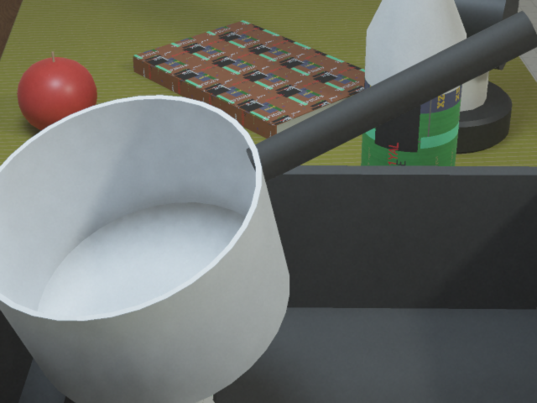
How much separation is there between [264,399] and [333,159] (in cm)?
36.1

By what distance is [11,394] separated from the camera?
0.725 m

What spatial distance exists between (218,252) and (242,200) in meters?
0.037

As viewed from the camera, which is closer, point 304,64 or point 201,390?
point 201,390

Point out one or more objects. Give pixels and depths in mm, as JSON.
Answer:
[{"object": "pot", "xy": [165, 218], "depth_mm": 721}]

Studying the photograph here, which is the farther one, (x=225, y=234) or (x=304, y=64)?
(x=304, y=64)

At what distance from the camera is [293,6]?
142.2 cm

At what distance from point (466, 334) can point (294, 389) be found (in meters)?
0.142

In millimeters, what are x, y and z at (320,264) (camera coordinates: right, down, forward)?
(39, 47, 817)

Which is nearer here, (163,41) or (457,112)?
(457,112)

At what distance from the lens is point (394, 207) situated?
79.2 centimetres

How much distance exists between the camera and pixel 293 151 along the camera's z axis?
0.610 m

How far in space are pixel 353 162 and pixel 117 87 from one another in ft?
1.000

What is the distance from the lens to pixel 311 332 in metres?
0.810

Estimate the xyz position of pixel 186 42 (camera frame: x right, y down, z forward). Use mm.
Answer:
(-95, -184, 1263)

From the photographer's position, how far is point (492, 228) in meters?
0.799

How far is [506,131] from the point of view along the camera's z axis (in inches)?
42.51

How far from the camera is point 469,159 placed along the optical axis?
1051 millimetres
